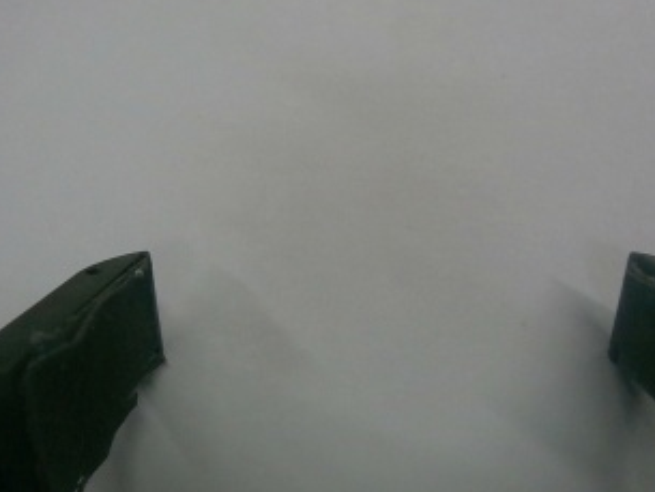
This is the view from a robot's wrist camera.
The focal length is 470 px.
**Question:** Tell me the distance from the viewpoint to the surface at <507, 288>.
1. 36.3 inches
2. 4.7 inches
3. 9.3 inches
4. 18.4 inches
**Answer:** 2

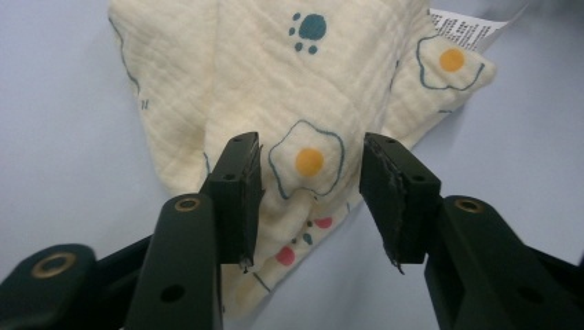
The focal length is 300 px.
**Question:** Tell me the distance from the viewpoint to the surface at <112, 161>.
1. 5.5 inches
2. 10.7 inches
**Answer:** 1

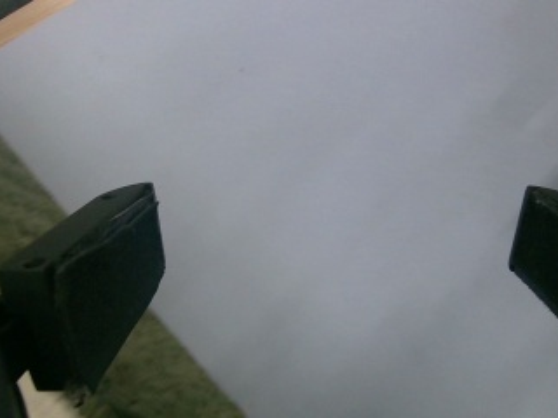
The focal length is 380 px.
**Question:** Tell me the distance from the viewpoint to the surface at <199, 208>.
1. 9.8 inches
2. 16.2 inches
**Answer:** 1

